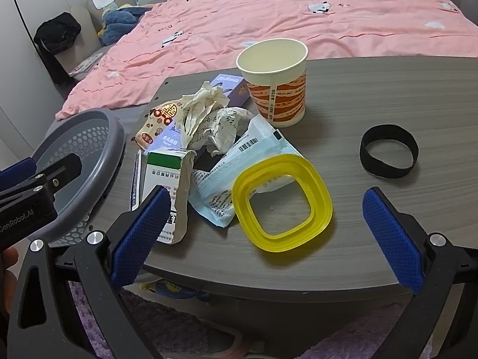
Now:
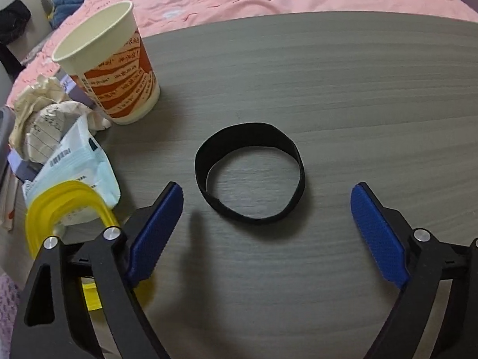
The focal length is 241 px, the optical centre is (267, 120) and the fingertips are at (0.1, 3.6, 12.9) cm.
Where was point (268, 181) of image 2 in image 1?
[396, 157]
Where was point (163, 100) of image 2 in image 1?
[308, 112]
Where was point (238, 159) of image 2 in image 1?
[375, 146]
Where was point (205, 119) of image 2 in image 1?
[345, 125]
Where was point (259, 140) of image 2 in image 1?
[386, 136]
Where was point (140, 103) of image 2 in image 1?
[299, 112]
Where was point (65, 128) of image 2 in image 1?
[240, 127]
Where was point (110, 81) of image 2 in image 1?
[291, 94]
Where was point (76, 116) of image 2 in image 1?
[248, 118]
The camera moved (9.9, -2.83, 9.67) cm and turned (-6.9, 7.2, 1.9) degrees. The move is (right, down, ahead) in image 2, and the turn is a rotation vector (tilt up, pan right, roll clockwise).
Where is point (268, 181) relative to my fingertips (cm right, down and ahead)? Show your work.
In image 1: (396, 157)
Lens distortion: too large to triangulate
Depth ~ 13.2 cm
Right of the camera = (x - centre x) * depth / focal length = (268 - 267) * 13.2 / 241 = 0.1 cm
Down from the camera = (y - centre y) * depth / focal length = (181 - 120) * 13.2 / 241 = 3.3 cm
Offset = (right, down, depth) - fingertips = (0.1, 3.3, 13.2) - (0.1, 3.6, 12.9) = (0.0, -0.3, 0.3) cm
Between the fingers? yes
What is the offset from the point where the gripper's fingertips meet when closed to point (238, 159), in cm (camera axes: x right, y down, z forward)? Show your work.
In image 1: (375, 146)
Lens distortion: too large to triangulate
Depth ~ 14.3 cm
Right of the camera = (x - centre x) * depth / focal length = (238 - 267) * 14.3 / 241 = -1.7 cm
Down from the camera = (y - centre y) * depth / focal length = (159 - 120) * 14.3 / 241 = 2.3 cm
Offset = (right, down, depth) - fingertips = (-1.7, 2.3, 14.3) - (0.1, 3.6, 12.9) = (-1.8, -1.3, 1.4) cm
Between the fingers? no
